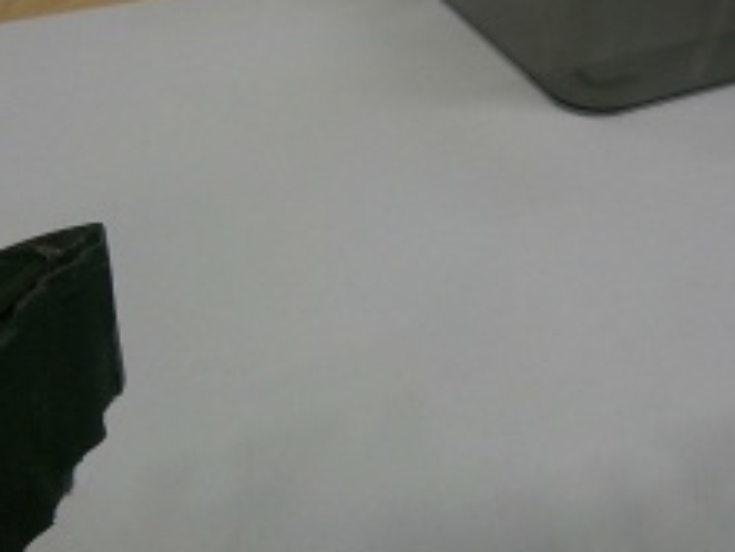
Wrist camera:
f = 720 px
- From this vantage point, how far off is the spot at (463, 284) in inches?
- Looks like 8.5 inches.
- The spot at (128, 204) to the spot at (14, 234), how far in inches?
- Estimated: 1.5 inches.
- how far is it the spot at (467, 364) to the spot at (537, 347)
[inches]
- roughly 0.8 inches
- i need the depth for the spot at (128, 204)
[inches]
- Roughly 10.1 inches from the viewpoint.
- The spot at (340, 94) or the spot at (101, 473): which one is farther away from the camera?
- the spot at (340, 94)
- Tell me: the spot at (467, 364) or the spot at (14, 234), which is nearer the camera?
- I'd say the spot at (467, 364).
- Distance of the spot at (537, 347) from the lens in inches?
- That's 7.7 inches.
